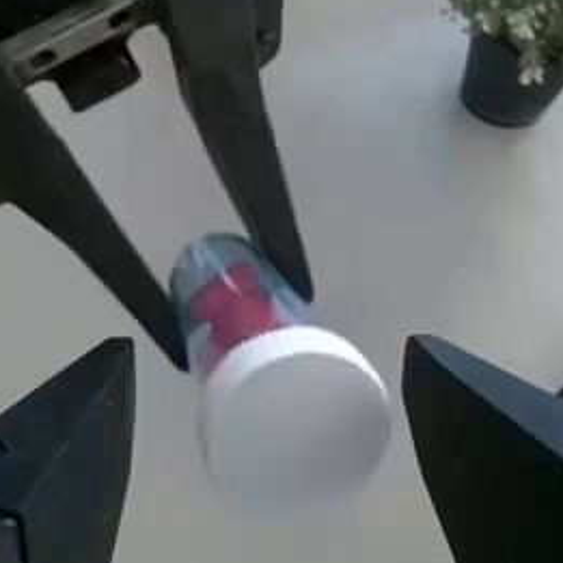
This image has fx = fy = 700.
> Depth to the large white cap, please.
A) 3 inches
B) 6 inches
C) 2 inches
A
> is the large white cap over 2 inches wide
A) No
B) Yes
A
